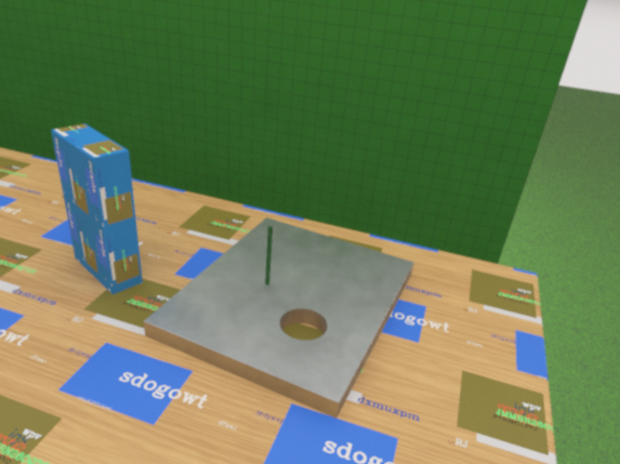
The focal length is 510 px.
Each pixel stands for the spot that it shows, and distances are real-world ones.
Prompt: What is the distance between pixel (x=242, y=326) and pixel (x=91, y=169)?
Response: approximately 17.3cm

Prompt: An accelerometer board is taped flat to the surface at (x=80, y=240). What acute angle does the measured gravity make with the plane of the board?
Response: approximately 0 degrees

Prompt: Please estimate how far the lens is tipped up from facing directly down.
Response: approximately 60 degrees

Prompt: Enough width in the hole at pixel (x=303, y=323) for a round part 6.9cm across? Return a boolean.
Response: false

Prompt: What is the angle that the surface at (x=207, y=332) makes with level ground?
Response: approximately 0 degrees

